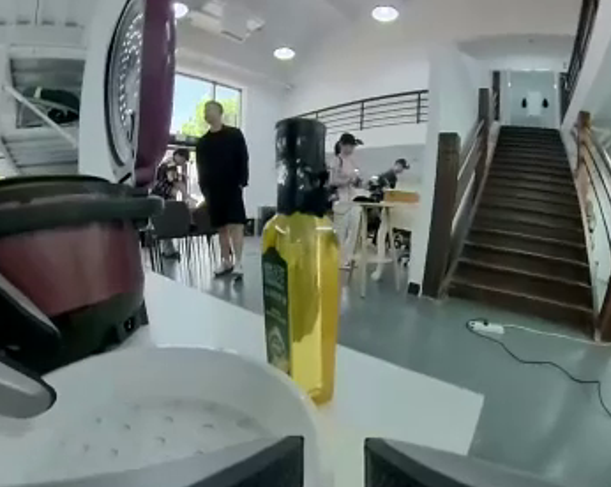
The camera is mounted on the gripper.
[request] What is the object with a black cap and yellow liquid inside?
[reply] It is a bottle that looks like cooking oil.
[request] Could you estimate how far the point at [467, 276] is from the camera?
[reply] Maybe 202 centimeters.
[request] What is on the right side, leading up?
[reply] It is a staircase with dark steps.
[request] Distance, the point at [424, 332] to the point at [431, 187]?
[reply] roughly 114 centimeters
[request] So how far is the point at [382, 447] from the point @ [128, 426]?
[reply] The distance is about 18 centimeters.
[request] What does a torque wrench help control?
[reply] How tightly a bolt is turned
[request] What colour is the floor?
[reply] The floor is grey.
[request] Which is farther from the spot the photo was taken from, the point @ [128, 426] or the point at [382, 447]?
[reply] The farther one is the point @ [128, 426].
